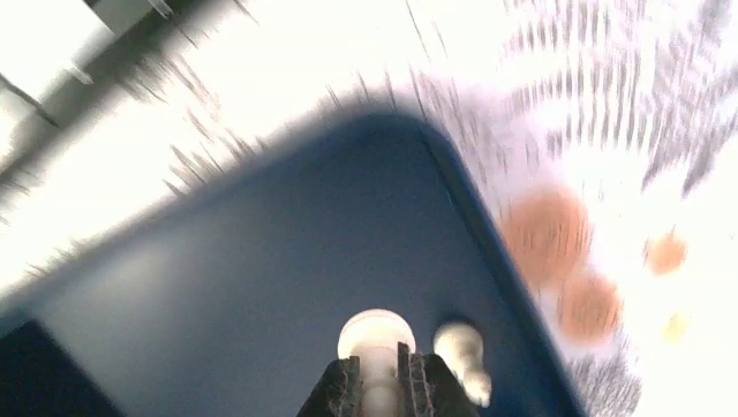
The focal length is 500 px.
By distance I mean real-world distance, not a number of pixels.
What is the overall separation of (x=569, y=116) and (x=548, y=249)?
0.175ft

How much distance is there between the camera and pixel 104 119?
0.544ft

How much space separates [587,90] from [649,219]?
0.203 ft

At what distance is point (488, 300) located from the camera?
7.94 inches

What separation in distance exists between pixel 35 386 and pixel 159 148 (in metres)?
0.11

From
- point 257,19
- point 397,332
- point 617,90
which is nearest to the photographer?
point 397,332

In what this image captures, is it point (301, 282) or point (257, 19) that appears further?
point (301, 282)

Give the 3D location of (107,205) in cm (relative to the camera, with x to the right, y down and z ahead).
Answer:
(-9.1, -0.1, 17.4)

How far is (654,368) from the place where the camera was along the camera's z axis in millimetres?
221

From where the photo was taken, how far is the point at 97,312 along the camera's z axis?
184mm

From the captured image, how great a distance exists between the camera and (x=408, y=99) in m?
0.18

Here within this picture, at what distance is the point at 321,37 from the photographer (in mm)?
169

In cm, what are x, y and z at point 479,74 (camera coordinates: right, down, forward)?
(4.0, -4.9, 17.8)

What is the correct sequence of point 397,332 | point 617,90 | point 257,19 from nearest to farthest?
point 397,332, point 257,19, point 617,90

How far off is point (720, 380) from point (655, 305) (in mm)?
58

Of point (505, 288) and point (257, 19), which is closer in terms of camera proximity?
point (257, 19)

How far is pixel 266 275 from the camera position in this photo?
188 millimetres

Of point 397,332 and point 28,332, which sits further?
point 28,332

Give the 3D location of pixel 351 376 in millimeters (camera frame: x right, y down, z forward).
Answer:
(-3, 28, 83)

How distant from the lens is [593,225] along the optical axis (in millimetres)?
199

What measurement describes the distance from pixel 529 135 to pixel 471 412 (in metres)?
0.14

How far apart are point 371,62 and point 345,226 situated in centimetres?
6.0

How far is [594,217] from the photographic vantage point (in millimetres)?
198
